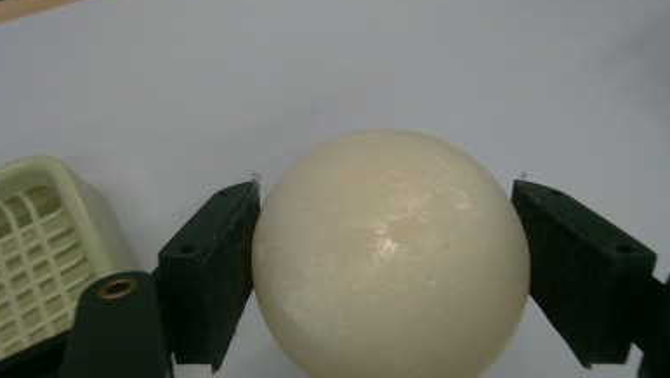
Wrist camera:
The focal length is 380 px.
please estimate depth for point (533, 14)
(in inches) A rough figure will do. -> 12 inches.
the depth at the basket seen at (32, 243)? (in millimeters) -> I'd say 175 millimeters.
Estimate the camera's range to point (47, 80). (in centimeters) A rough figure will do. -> Roughly 25 centimeters from the viewpoint.
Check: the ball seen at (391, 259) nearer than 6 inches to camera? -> yes
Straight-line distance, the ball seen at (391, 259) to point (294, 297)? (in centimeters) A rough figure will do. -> Around 2 centimeters.
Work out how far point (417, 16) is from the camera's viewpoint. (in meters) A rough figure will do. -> Point (417, 16) sits about 0.29 meters away.
